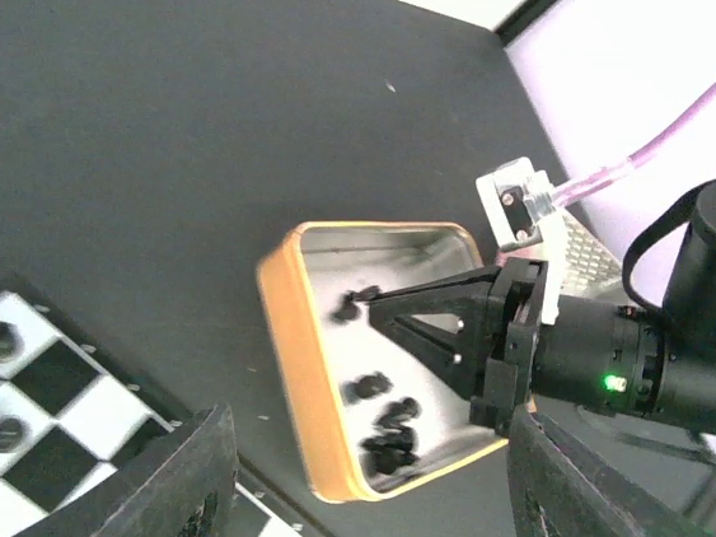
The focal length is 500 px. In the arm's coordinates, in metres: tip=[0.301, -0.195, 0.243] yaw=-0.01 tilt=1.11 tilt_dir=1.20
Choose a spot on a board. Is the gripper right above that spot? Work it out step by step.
Board: pixel (87, 411)
Going straight down, the gripper lands at: (119, 513)
Offset right in the image ≈ -0.030 m
Offset up in the image ≈ 0.045 m
Image right, in the arm's axes = (cos(yaw), sin(yaw)) = (cos(-0.01), sin(-0.01)) = (1.000, -0.010)
Image up, in the arm's axes = (-sin(yaw), cos(yaw)) = (0.010, 1.000)
Move = offset right × image right + offset up × image up = -0.030 × (1.000, -0.010) + 0.045 × (0.010, 1.000) = (-0.030, 0.045) m
Goal = tip + move = (0.301, -0.195) + (-0.030, 0.045) = (0.271, -0.150) m
Distance to move = √((-0.030)² + 0.045²) = 0.054 m
Lined up (within 0.02 m)? 0.054 ≥ 0.02, so no
